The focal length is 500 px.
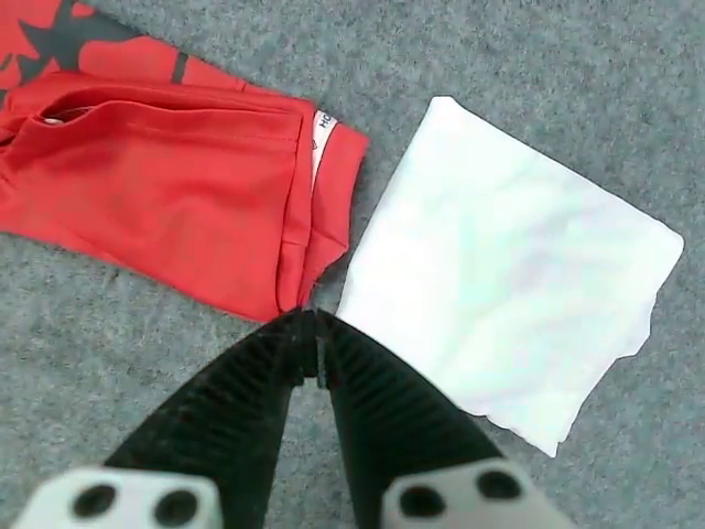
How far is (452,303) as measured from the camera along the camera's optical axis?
26.4cm

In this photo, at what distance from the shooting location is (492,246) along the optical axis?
266 mm

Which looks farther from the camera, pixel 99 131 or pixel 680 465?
pixel 680 465

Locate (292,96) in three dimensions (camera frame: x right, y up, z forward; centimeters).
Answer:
(-2.6, 7.8, 24.3)

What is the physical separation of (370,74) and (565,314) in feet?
0.543

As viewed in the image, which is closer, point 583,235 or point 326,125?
point 326,125

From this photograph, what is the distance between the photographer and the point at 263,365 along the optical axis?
0.110m

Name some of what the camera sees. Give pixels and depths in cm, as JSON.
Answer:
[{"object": "folded white shirt", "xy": [496, 287], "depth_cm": 26.8}]

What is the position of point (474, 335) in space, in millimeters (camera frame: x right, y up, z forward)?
(68, -41, 267)

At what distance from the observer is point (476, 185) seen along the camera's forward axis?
0.260 meters

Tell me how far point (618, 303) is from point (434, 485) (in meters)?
0.244

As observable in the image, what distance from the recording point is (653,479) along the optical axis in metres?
0.339

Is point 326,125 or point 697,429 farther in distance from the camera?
point 697,429

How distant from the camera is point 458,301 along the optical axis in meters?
0.265

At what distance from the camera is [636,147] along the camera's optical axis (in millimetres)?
290

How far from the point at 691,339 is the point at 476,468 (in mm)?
316

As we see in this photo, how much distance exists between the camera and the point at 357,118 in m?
0.252

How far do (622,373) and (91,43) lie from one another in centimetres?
34.3
